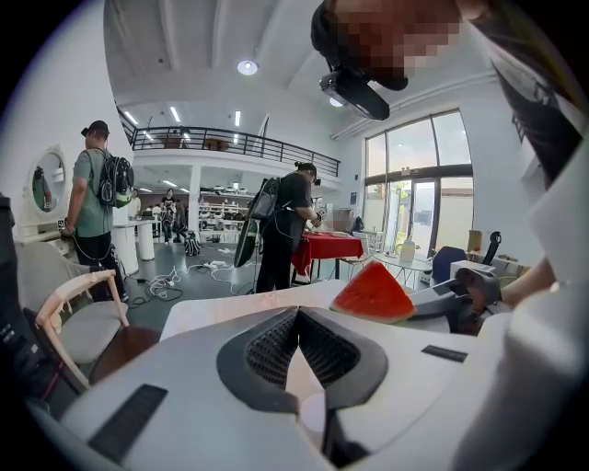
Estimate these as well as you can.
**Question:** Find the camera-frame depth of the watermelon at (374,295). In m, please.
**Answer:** About 0.117 metres

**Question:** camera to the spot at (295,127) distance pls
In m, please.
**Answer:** About 4.479 metres

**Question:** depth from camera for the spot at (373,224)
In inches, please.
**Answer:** About 175.6 inches

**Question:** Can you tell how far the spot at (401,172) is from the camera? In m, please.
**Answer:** About 3.427 metres

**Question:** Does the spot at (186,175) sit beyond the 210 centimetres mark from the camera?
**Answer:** Yes

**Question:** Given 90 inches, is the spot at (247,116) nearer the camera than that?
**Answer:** No

